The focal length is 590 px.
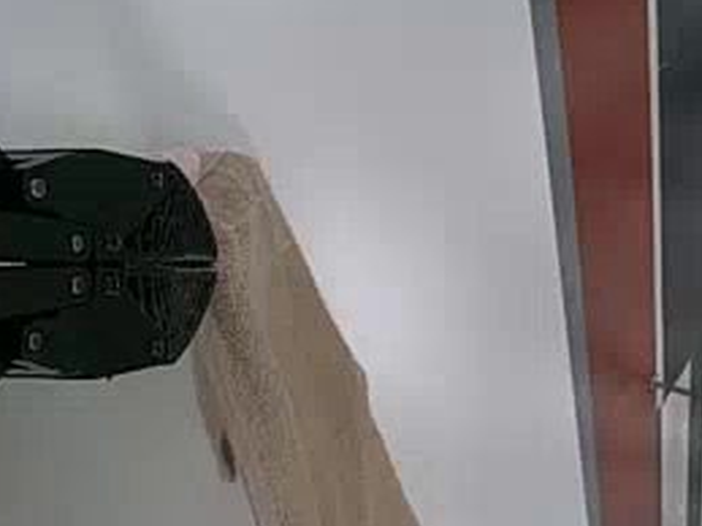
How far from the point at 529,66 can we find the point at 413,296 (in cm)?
23.9

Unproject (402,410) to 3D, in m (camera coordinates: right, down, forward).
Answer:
(0.042, 0.118, 0.467)

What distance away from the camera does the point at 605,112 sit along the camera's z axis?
2.370 metres

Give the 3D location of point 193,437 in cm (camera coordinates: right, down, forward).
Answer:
(-8.8, 10.0, 34.4)

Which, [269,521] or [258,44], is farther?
[269,521]

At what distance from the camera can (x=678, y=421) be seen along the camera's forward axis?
3.847m

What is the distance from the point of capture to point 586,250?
2.445 metres

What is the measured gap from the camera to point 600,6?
86.97 inches

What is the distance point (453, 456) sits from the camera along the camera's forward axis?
52.7 centimetres

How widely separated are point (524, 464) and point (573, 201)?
6.118ft

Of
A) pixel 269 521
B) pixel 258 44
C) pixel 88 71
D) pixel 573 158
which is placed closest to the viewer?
pixel 88 71

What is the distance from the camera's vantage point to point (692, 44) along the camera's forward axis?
2.984 meters

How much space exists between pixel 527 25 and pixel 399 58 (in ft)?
0.548

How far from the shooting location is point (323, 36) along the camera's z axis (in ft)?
1.176

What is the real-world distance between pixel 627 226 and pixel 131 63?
9.313ft

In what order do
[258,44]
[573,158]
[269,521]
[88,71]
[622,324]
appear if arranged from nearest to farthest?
[88,71], [258,44], [269,521], [573,158], [622,324]

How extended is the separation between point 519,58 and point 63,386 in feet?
1.382

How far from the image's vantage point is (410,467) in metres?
0.486

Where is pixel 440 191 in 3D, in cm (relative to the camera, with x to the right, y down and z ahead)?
(7.1, -5.6, 45.5)

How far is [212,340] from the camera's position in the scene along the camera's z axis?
1.133ft

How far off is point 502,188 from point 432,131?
10.9 cm

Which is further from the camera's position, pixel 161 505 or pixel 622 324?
pixel 622 324

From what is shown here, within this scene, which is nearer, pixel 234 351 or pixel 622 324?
pixel 234 351
